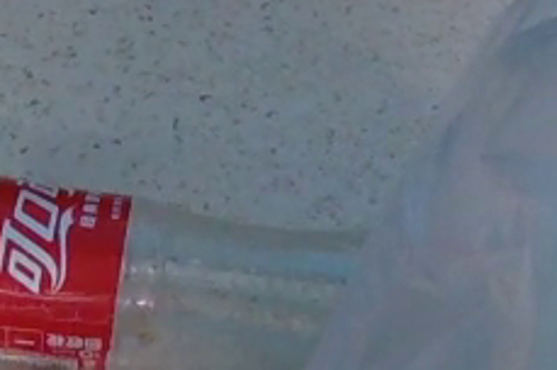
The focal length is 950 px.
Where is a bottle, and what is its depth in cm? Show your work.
Position in the image: (3, 268)
Opposite edges: (15, 358), (31, 183)
Apparent size = sqrt((31 - 15)^2 + (358 - 183)^2) = 176 px
Actual size ≈ 5.7 cm
Distance from the camera = focal length * actual size / apparent size = 950 * 5.7 / 176 = 30.8 cm
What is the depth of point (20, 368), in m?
0.331
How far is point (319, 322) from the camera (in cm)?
35.7
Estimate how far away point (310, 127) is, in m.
0.426
